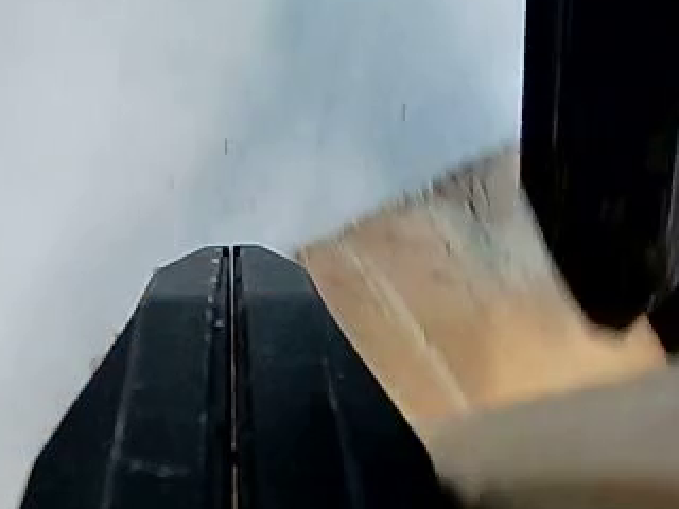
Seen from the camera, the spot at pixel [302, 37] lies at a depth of 16.4cm.
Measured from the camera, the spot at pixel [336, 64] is 16.7cm away.
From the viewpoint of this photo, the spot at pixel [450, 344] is 14.9cm away.
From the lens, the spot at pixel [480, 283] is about 16.1cm away.
